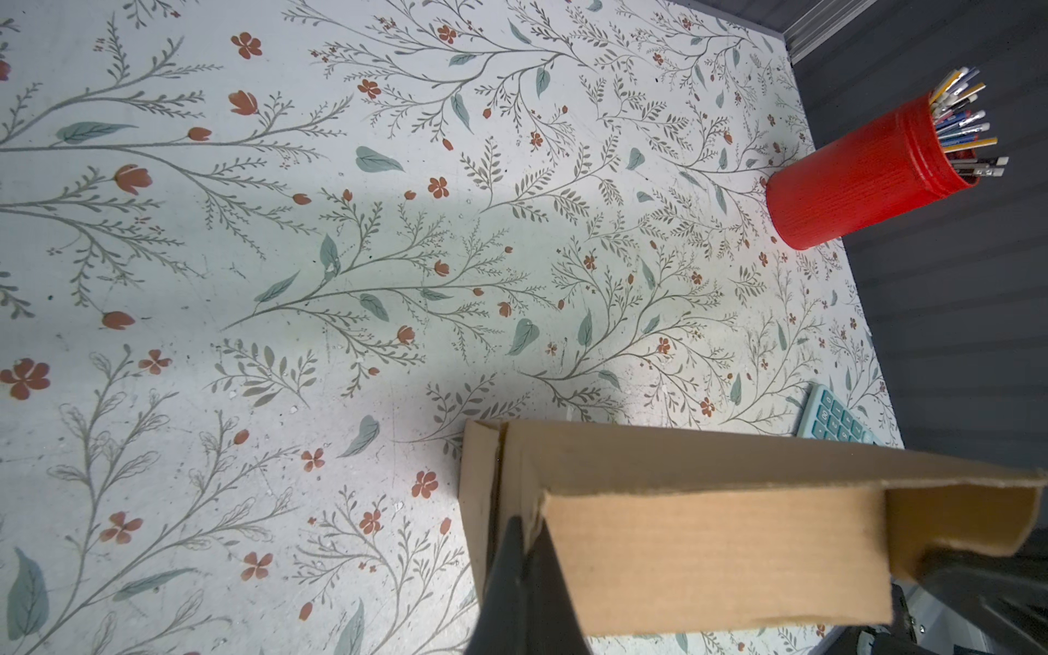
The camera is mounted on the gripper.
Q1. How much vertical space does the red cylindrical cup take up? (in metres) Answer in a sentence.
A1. The red cylindrical cup stands 0.146m high.

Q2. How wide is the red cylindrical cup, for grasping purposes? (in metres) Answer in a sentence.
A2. The red cylindrical cup is approximately 0.097m in width.

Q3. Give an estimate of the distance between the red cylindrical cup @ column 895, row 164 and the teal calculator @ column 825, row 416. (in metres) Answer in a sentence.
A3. As the crow flies, the red cylindrical cup @ column 895, row 164 to the teal calculator @ column 825, row 416 is 0.259m.

